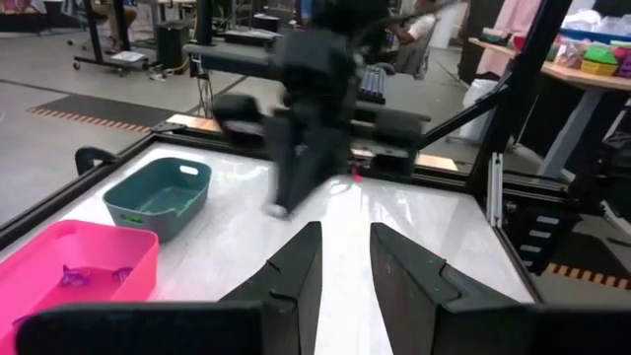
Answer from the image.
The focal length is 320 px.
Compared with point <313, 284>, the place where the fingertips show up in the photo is higher.
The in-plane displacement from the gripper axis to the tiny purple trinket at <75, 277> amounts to 0.30 m left and 0.18 m down.
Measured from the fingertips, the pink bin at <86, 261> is 0.42 m away.
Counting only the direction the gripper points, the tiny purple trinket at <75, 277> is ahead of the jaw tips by 0.21 m.
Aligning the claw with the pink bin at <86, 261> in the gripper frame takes 0.30 m left and 0.17 m down.
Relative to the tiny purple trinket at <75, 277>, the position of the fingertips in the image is higher.
